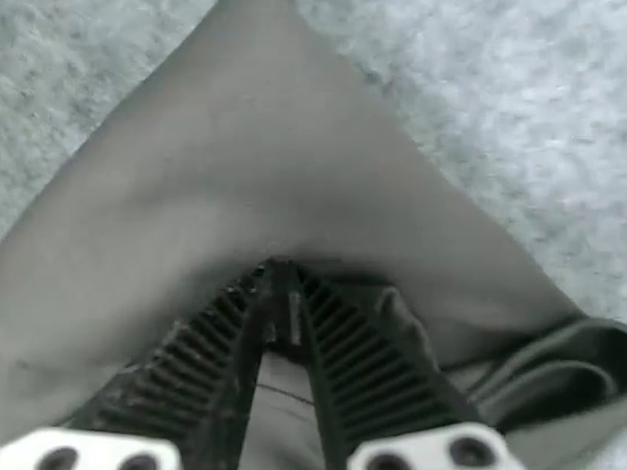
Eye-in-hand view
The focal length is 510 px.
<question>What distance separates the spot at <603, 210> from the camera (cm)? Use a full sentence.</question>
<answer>The camera is separated from the spot at <603, 210> by 13.7 cm.</answer>
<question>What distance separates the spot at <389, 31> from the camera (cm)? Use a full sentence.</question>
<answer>The camera is separated from the spot at <389, 31> by 11.9 cm.</answer>
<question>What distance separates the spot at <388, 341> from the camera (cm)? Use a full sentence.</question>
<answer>The camera is separated from the spot at <388, 341> by 10.3 cm.</answer>
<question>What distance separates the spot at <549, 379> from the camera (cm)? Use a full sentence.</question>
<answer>The camera is separated from the spot at <549, 379> by 14.0 cm.</answer>
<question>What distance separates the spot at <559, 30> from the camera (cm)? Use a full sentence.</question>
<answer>The camera is separated from the spot at <559, 30> by 11.5 cm.</answer>
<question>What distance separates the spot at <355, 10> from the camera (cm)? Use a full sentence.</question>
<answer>The camera is separated from the spot at <355, 10> by 11.8 cm.</answer>
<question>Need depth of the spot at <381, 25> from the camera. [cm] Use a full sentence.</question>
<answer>In camera coordinates, the spot at <381, 25> has a depth of 11.9 cm.</answer>
